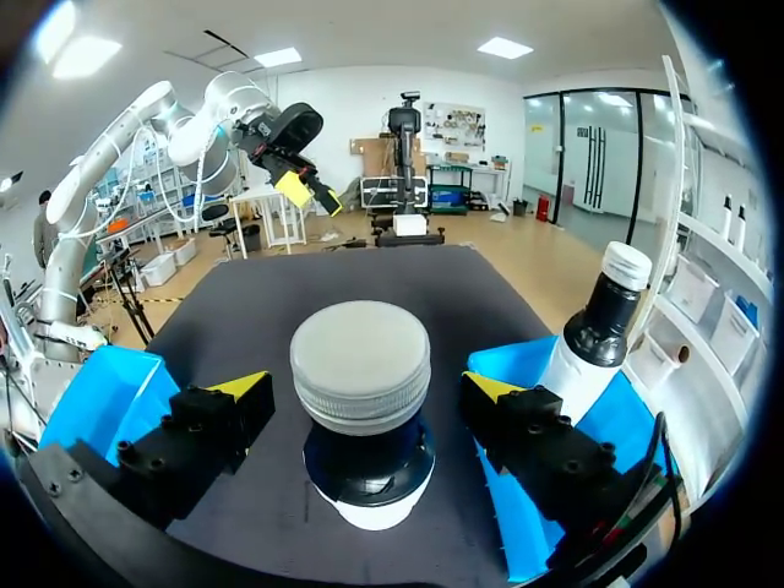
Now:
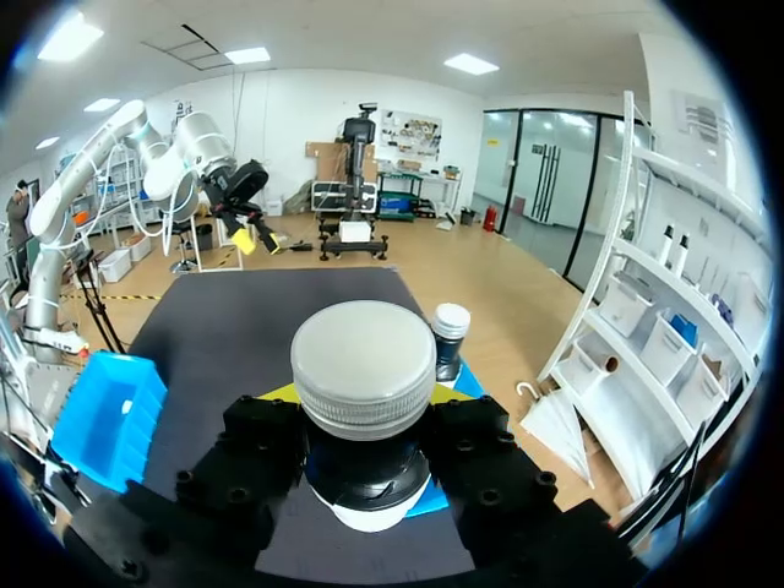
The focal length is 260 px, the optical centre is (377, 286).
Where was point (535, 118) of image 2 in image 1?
[576, 100]
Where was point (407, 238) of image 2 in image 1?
[462, 231]
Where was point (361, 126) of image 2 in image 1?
[407, 115]
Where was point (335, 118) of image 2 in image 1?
[376, 113]
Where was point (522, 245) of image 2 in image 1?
[576, 235]
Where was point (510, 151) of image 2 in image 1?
[555, 136]
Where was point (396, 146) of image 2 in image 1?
[441, 138]
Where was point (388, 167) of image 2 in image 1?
[436, 159]
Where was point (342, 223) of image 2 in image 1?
[396, 217]
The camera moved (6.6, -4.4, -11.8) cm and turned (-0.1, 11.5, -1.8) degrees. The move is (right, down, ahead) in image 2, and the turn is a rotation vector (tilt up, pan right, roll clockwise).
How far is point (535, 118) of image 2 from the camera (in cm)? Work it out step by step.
In image 1: (576, 100)
Lens distortion: too large to triangulate
Depth by eye ≈ 276.3 cm
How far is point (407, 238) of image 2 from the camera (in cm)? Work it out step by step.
In image 1: (462, 231)
Lens distortion: small
With the camera's turn undone = (462, 231) rotated by (0.1, -11.5, 1.8) degrees = (409, 235)
Shift in y = 235 − 238 = -3 px, too small to triangulate
Depth by eye ≈ 327.4 cm
